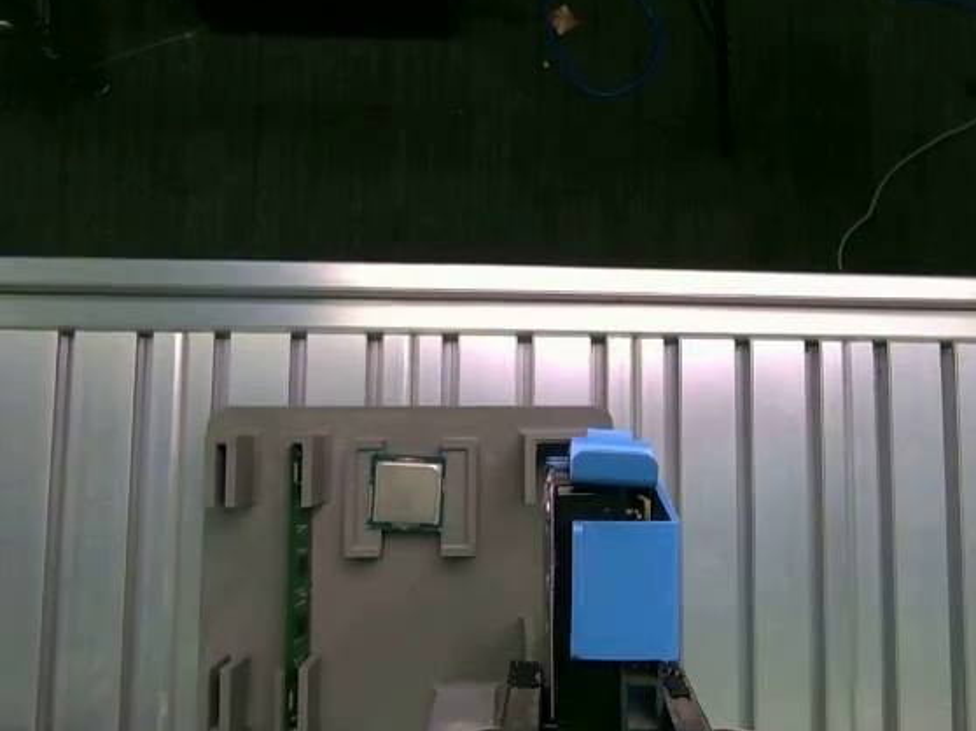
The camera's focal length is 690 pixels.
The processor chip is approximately 34 mm in width.
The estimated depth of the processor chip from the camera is 340 mm.
